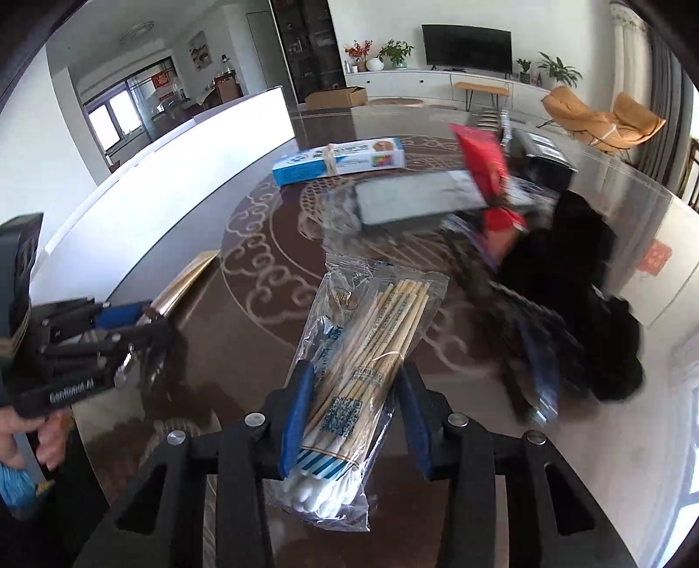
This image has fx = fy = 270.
[request] How much distance lies between point (500, 482) and the cotton swab bag near (371, 345), point to point?
A: 182mm B: 360mm C: 708mm D: 93mm
[reply] D: 93mm
[request] Farther one, point (196, 387) or the cotton swab bag near (371, 345)?
A: the cotton swab bag near (371, 345) B: point (196, 387)
[reply] B: point (196, 387)
[request] Out of point (500, 482) and point (195, 413), which one is the farther away?
A: point (500, 482) B: point (195, 413)
[reply] B: point (195, 413)
[request] depth of point (316, 498)
A: 38mm B: 74mm
[reply] B: 74mm
[request] Estimate the distance from the camera to point (409, 232).
A: 379mm B: 199mm
[reply] B: 199mm
[request] Estimate depth: point (183, 237).
A: 125mm B: 264mm C: 560mm
[reply] B: 264mm
